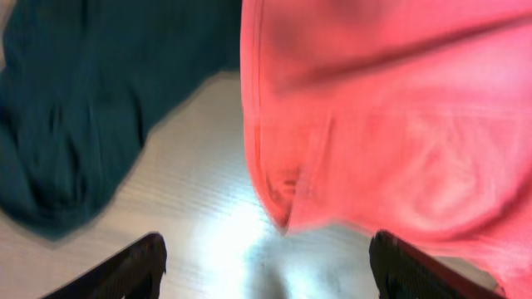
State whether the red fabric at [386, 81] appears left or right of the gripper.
Right, I think.
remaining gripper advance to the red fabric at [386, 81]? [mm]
The red fabric at [386, 81] is 205 mm ahead.
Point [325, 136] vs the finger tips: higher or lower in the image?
In the image, point [325, 136] appears higher than the finger tips.
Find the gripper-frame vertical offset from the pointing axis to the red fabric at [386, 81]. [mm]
14 mm up in the tool frame.
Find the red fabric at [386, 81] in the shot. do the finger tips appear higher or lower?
The finger tips are lower in the shot.
